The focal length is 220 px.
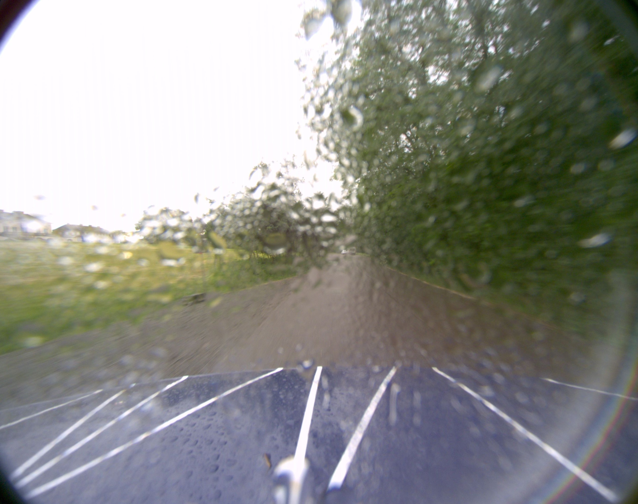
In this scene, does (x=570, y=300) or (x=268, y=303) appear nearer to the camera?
(x=570, y=300)

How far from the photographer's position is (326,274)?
16.7 meters

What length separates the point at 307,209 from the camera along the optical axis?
27048mm

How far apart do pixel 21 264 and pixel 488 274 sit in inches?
1041

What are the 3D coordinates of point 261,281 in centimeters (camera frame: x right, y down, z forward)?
(-344, 156, 1309)

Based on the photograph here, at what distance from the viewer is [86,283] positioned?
34.6ft

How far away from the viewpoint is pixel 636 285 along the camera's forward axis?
2.81 meters

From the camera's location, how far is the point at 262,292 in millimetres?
9976

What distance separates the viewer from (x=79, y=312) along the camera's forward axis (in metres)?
5.83

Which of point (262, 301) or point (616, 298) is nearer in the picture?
point (616, 298)

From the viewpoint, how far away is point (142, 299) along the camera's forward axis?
292 inches

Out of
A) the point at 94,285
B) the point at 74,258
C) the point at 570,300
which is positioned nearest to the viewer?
the point at 570,300

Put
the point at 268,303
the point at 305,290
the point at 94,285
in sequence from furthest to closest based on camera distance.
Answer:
the point at 94,285 → the point at 305,290 → the point at 268,303

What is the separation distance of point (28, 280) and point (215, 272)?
27.3 feet

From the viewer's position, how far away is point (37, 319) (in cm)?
580

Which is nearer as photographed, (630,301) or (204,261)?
(630,301)

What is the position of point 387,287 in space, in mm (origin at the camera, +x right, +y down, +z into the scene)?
(2990, 1484, 10023)

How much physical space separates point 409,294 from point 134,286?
1255 cm

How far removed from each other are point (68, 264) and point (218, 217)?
1191cm

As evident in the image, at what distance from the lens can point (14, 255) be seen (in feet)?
65.4

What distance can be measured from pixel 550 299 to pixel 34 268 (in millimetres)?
24510

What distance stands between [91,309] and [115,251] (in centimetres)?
2842

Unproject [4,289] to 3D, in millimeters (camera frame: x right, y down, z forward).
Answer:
(-12554, 1403, 8913)
